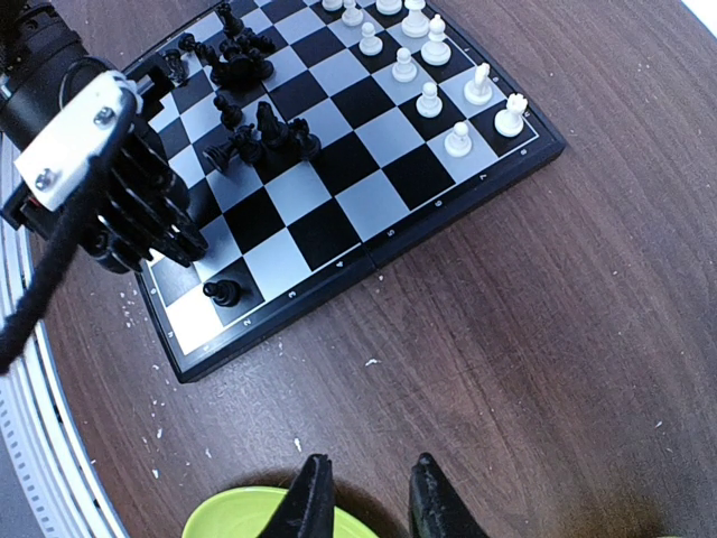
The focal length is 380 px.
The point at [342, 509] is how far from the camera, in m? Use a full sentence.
From where the picture was taken, the point at [342, 509] is about 0.200 metres away.
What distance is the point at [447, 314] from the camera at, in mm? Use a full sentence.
The point at [447, 314] is at a depth of 214 millimetres.
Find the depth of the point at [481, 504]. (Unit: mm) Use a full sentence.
The depth of the point at [481, 504] is 190 millimetres.
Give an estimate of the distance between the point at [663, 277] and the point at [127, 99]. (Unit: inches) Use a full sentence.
In the real scene, the point at [663, 277] and the point at [127, 99] are separated by 11.6 inches, point to point.
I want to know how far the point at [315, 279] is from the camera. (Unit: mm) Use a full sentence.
The point at [315, 279] has a depth from the camera of 210 millimetres.
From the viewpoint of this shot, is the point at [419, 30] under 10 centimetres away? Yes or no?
No
